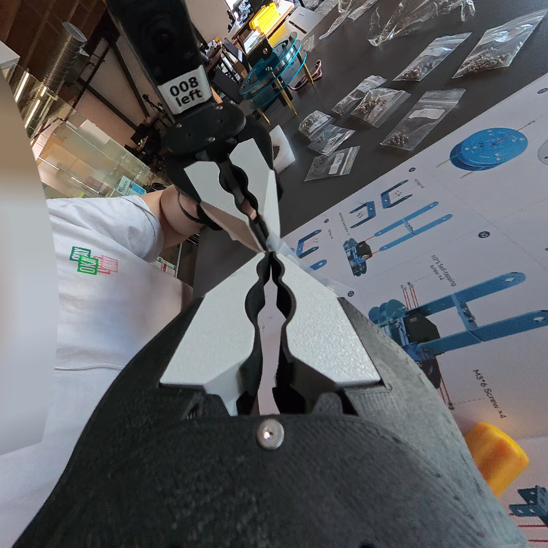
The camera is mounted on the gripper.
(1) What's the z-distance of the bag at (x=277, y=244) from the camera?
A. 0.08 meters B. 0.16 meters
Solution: B
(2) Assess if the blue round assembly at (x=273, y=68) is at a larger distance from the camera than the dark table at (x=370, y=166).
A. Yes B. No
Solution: A
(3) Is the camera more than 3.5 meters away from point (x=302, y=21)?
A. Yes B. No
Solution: B
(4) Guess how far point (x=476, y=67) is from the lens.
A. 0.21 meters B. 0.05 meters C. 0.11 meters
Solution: A
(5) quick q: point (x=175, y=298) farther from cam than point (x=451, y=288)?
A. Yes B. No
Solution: A
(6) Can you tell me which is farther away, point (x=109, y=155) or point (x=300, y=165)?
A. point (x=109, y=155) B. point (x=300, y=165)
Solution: A
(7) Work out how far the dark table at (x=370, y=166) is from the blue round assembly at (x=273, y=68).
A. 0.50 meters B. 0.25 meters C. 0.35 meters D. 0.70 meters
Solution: B
